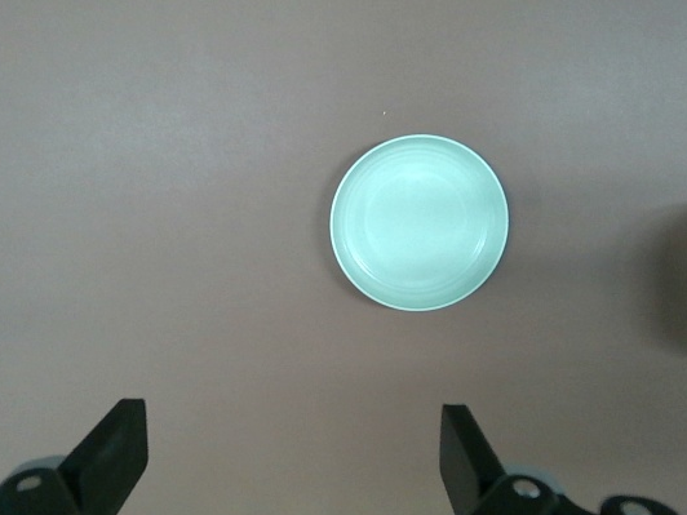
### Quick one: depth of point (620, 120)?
0.520 meters

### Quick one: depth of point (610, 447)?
0.576 meters

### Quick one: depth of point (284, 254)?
0.550 meters

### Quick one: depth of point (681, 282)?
0.546 meters

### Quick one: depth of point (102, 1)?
0.504 meters

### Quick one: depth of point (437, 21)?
0.508 meters

